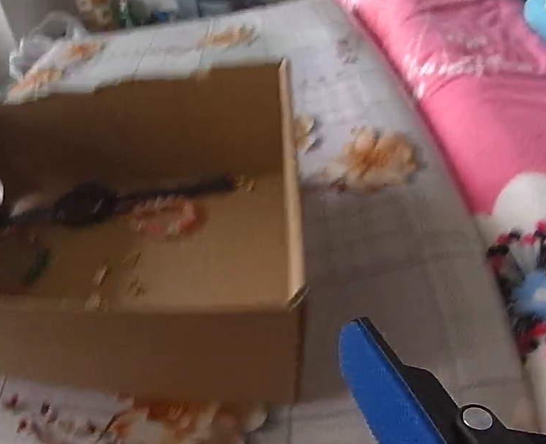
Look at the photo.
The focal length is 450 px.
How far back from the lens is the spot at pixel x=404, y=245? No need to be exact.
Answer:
Maybe 12 inches.
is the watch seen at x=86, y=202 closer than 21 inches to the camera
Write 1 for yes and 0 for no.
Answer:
1
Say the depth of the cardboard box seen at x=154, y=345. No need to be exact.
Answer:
Depth: 8 inches.
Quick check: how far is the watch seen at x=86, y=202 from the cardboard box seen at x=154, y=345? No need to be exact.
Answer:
It's about 9 inches.
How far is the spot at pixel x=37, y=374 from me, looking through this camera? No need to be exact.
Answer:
9 inches.
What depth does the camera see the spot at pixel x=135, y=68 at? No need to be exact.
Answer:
24 inches or so.
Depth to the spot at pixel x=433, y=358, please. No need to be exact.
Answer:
Depth: 10 inches.
